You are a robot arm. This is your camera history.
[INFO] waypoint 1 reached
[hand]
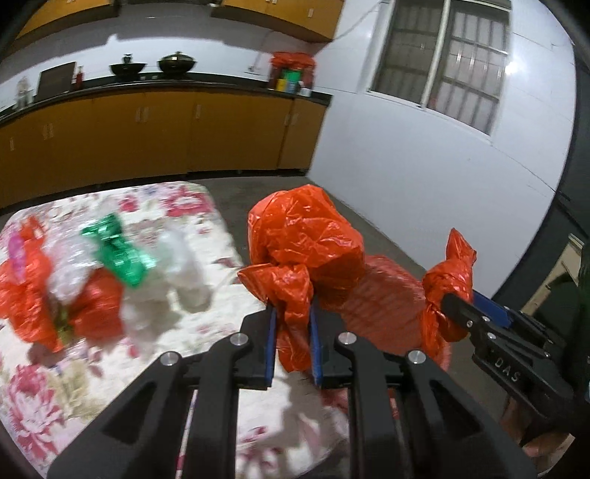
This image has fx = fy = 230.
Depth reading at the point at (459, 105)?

roughly 109.6 centimetres

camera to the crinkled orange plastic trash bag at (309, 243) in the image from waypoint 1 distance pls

roughly 10.2 centimetres

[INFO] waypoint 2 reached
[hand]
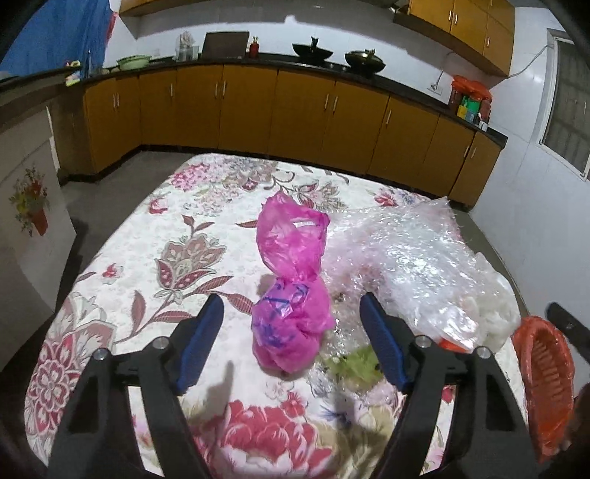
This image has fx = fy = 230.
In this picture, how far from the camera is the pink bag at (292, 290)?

roughly 15.3 centimetres

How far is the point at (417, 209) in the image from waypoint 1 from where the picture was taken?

roughly 137.6 centimetres

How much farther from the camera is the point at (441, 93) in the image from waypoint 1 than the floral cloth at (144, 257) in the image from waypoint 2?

96.4 centimetres

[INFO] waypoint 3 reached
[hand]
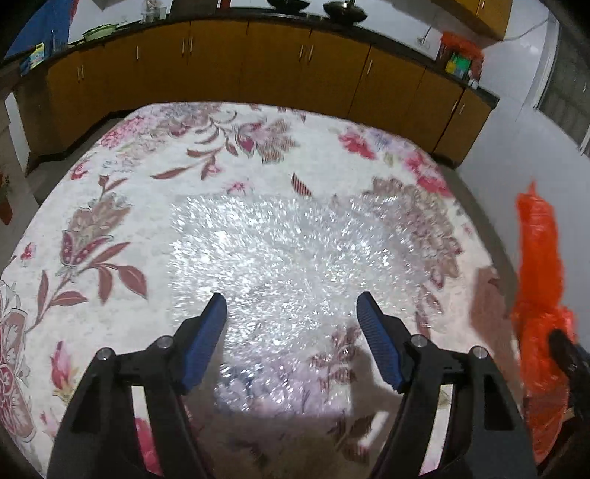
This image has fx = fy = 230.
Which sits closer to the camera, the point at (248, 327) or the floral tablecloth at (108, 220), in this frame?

the point at (248, 327)

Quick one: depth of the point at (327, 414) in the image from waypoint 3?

roughly 9.9 centimetres

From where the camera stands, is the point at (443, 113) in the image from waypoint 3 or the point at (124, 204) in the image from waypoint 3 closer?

the point at (124, 204) in the image from waypoint 3

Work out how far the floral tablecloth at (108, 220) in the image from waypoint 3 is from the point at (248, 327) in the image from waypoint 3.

roughly 15.1 centimetres

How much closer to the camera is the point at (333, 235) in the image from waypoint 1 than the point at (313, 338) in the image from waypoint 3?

2.2 centimetres

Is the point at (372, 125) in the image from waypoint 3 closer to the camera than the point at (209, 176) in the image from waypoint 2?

no

